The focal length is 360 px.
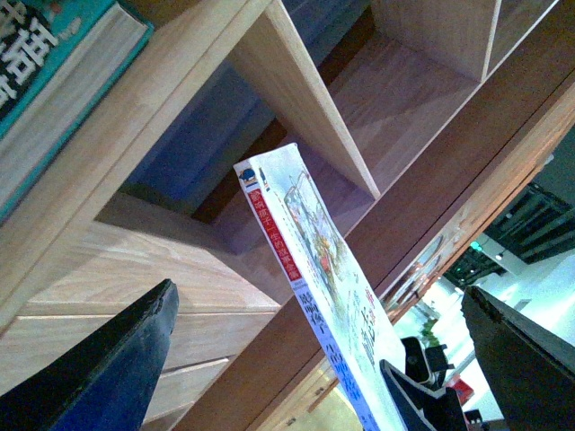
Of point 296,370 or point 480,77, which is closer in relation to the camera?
point 480,77

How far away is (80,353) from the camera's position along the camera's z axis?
70mm

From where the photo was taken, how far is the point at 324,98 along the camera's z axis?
1.379ft

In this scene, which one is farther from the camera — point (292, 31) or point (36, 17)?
point (292, 31)

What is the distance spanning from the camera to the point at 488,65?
70.0 centimetres

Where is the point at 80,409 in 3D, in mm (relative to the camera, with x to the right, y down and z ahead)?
(-36, 33, 62)

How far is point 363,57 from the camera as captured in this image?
0.887m

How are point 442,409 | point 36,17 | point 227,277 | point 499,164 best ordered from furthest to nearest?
point 499,164, point 227,277, point 442,409, point 36,17

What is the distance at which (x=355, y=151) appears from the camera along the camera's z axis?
0.562 m

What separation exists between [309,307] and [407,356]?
21.4 cm

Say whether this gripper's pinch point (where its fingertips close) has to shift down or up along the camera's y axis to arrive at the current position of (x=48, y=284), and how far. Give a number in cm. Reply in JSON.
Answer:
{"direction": "down", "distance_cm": 3.9}

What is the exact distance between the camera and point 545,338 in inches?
3.06

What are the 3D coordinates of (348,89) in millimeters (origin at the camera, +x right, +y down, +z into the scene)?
(150, -323, 881)

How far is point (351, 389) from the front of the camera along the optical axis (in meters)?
0.238

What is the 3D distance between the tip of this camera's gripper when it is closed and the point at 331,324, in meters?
0.140

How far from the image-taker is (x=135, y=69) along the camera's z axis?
0.266 m

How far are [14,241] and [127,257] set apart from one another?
22.5cm

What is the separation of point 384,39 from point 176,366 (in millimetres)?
859

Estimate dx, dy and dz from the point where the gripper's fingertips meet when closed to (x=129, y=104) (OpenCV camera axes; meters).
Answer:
(-0.126, -0.108, 0.163)

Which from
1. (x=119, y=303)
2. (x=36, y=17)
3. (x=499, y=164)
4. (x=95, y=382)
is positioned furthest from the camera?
(x=499, y=164)

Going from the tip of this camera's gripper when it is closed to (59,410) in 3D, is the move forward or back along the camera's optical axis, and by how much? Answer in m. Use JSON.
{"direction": "back", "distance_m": 0.044}

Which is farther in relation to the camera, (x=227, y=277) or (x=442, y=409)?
(x=227, y=277)

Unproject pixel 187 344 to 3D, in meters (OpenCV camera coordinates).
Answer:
(-0.164, 0.203, 0.586)

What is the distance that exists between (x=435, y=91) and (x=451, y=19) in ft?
0.544

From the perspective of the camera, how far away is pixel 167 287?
0.094 metres

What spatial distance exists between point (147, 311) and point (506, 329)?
3.31 inches

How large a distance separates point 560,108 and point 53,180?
3.742 ft
